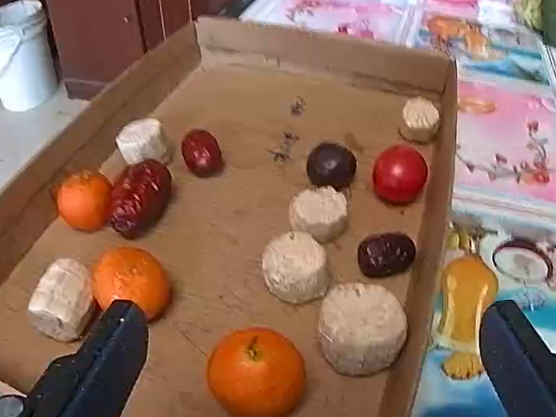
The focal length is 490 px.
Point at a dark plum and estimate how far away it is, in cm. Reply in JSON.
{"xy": [331, 166], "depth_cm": 26.3}
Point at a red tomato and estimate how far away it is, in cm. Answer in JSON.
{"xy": [401, 174], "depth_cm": 25.4}
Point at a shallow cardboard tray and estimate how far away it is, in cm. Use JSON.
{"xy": [317, 44], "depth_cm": 35.6}
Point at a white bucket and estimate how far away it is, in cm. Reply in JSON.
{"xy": [18, 55], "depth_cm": 157.9}
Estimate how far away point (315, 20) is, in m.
0.47
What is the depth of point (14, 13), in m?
1.65
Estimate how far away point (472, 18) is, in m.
0.49
